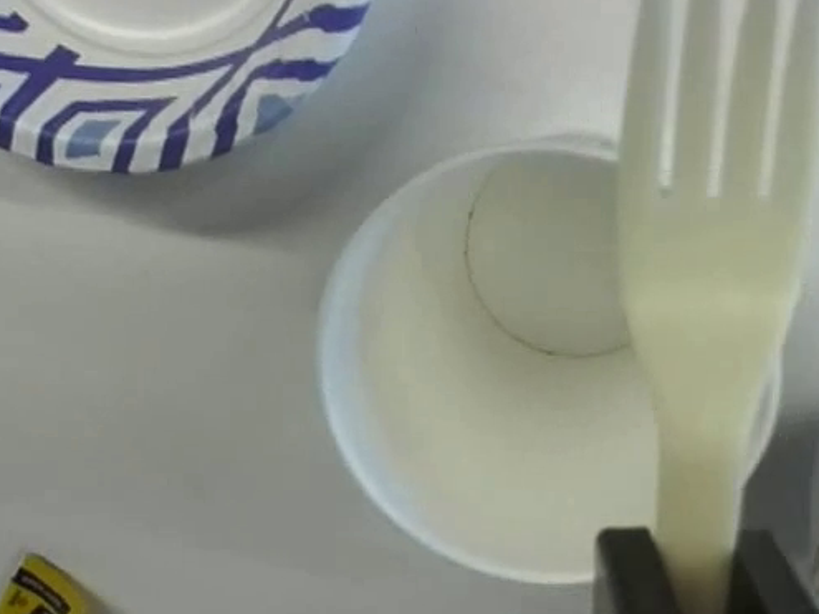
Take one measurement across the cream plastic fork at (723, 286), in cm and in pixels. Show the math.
Real size ~ 2.4 cm
Edges: (616, 272), (798, 296)
Size in pixels = sqrt((798 - 616)**2 + (296 - 272)**2) = 184 px
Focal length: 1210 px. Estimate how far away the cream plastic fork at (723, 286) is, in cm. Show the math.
Depth = focal length * real size / size in pixels = 1210 * 2.4 / 184 = 15.8 cm
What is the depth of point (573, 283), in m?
0.326
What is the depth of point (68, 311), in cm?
36.0
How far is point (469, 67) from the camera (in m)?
0.317
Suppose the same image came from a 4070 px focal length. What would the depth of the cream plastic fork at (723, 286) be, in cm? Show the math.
Depth = focal length * real size / size in pixels = 4070 * 2.4 / 184 = 53.1 cm
